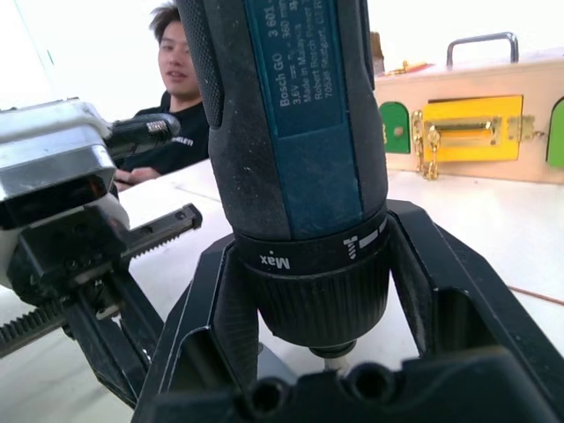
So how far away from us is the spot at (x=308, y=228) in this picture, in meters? 0.068 m or so.
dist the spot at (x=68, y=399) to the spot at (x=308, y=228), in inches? About 7.0 in.
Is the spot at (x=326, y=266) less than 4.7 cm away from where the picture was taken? No.
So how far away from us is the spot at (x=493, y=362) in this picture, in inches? Close to 1.9 in.
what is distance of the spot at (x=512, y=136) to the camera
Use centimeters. It's roughly 35.7 cm from the lens.
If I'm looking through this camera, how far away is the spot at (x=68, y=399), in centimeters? Close to 17.1 cm.
